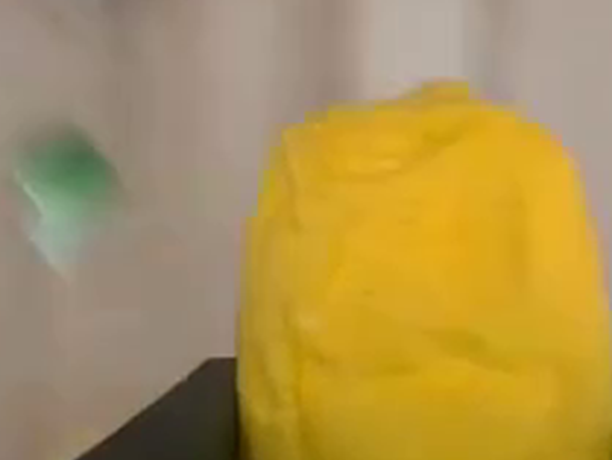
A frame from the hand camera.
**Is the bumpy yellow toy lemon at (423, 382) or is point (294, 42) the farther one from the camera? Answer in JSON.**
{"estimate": "point (294, 42)"}

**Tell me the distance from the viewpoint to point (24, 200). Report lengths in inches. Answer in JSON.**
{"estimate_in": 11.6}

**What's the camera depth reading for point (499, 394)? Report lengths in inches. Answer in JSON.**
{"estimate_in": 3.2}

